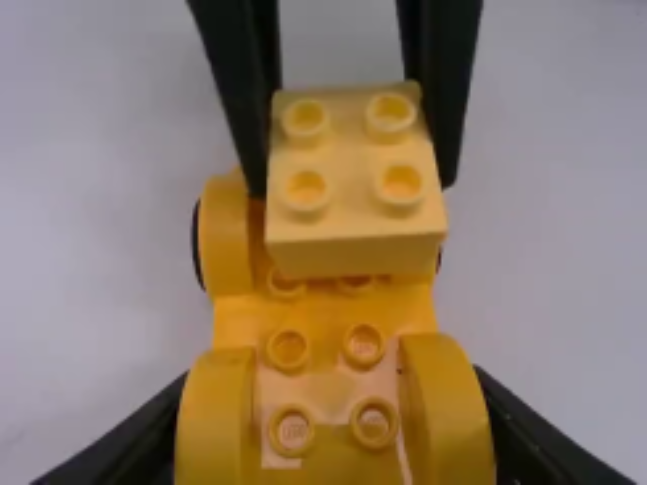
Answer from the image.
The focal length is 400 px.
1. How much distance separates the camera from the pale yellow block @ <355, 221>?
The pale yellow block @ <355, 221> sits about 7.1 cm away.
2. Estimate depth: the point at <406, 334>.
8.8 cm from the camera.
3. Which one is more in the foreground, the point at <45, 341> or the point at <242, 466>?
Looks like the point at <242, 466>.
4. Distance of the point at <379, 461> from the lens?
It's about 8.0 cm away.
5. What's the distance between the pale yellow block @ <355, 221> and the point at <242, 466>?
Straight line: 4.7 cm.
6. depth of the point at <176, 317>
The point at <176, 317> sits about 11.3 cm away.
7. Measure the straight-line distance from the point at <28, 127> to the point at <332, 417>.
Approximately 15.1 cm.
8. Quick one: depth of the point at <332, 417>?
It's 8.4 cm away.
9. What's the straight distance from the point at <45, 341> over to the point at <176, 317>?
Close to 3.6 cm.
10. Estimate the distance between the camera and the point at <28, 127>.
It's about 14.5 cm away.
